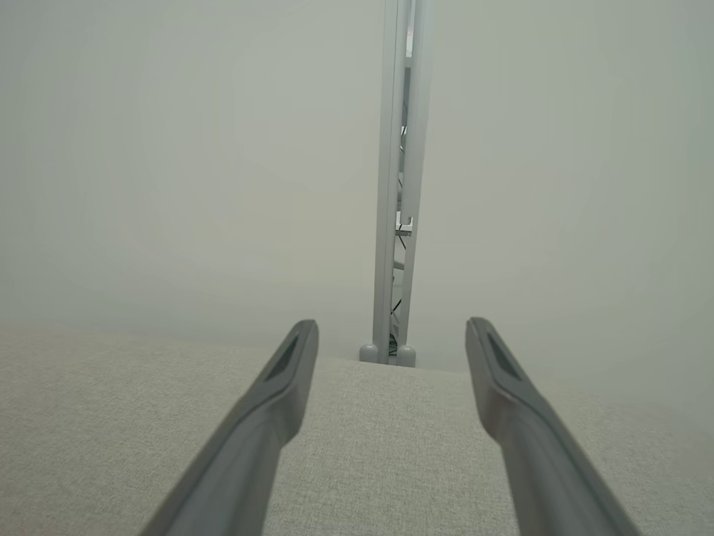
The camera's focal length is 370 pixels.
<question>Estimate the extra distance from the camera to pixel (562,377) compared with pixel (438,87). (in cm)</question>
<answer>Approximately 10.1 cm</answer>
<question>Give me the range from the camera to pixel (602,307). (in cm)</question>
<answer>Approximately 63.5 cm</answer>
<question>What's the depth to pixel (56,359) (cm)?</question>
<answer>Approximately 42.7 cm</answer>
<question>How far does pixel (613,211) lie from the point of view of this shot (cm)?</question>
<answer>Approximately 58.5 cm</answer>
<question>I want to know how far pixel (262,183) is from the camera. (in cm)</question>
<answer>Approximately 68.1 cm</answer>
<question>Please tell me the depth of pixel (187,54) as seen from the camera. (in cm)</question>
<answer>Approximately 63.5 cm</answer>
